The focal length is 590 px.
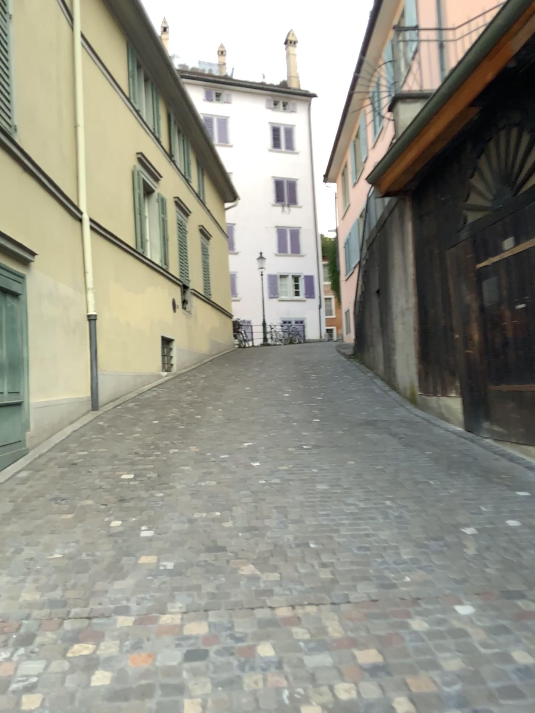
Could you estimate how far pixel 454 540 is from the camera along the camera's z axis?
3.58m

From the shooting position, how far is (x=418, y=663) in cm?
233

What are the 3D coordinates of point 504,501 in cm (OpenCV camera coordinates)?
(171, 106, 428)

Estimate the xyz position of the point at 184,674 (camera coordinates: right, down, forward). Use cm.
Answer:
(-33, 124, 230)

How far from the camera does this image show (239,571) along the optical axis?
3188mm

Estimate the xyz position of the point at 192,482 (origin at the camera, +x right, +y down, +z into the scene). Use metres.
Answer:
(-0.63, 1.05, 4.88)

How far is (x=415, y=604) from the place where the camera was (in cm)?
279

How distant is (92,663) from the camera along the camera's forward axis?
7.78 ft

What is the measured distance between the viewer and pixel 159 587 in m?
3.00

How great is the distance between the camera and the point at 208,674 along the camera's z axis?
2.30 m

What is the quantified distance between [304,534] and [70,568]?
1392 mm

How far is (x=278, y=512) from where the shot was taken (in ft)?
13.6

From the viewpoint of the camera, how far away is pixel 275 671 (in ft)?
7.56

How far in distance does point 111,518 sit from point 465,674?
2.53m
